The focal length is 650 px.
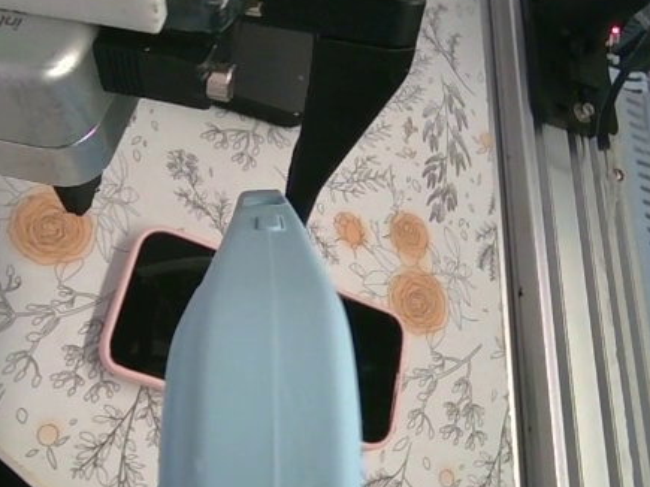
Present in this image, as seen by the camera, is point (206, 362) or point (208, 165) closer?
point (206, 362)

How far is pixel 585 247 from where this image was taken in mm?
453

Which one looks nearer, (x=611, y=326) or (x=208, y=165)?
(x=208, y=165)

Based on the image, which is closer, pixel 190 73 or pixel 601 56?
pixel 190 73

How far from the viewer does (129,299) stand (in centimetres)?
28.9

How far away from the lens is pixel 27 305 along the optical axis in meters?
0.28

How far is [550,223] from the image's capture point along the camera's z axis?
0.45 m

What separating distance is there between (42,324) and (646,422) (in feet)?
1.17

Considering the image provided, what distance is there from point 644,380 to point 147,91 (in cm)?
42.2

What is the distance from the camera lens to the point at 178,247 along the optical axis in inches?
12.15

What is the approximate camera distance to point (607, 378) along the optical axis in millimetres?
420

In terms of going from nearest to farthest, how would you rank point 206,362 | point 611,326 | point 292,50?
point 206,362
point 292,50
point 611,326

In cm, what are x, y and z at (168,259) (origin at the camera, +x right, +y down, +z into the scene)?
(-7.6, 0.7, 30.4)

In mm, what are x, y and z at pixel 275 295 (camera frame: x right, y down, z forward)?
(-6, 6, 75)

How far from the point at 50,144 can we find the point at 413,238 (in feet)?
1.04

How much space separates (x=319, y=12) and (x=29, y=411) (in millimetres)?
218

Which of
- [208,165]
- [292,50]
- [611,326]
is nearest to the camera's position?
[208,165]

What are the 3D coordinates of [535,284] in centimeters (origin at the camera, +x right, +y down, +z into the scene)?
(12.9, 2.6, 42.2)

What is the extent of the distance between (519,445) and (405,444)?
75mm

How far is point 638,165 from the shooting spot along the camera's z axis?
0.51 m

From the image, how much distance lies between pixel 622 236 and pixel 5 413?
1.326 ft

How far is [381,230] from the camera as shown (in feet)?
1.26

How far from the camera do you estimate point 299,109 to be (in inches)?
14.78
